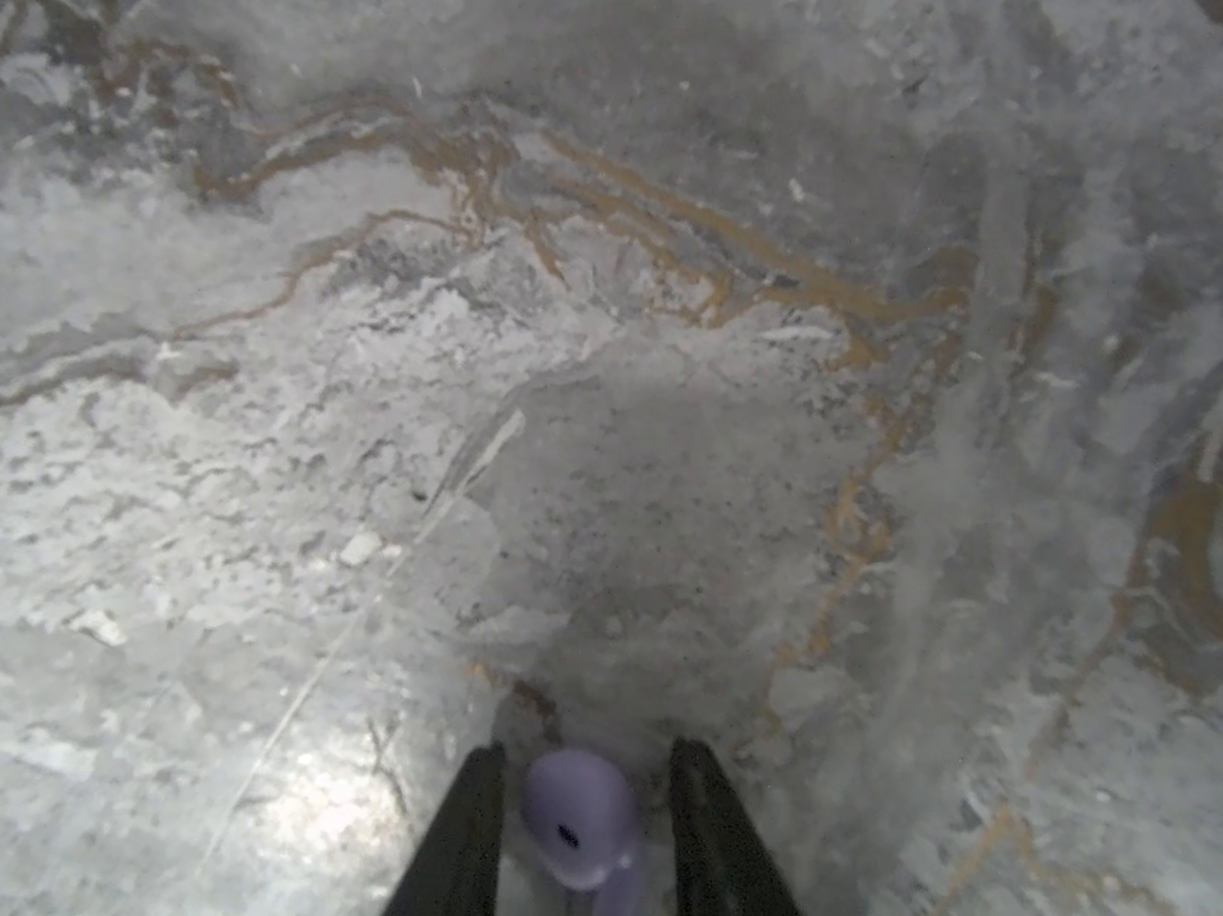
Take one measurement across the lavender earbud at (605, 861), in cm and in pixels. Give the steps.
Real size ≈ 1.2 cm
Edges: (557, 880), (641, 849)
Size in the image = √((641 − 557)² + (880 − 849)²) = 90 px
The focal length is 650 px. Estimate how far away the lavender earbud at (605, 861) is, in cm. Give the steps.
Depth = focal length × real size ÷ size in the image = 650 × 1.2 ÷ 90 = 8.7 cm
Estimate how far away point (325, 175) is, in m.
0.098
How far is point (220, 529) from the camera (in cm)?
9.9
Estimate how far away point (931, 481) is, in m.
0.097
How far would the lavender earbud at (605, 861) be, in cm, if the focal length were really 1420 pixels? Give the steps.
Depth = focal length × real size ÷ size in the image = 1420 × 1.2 ÷ 90 = 18.9 cm
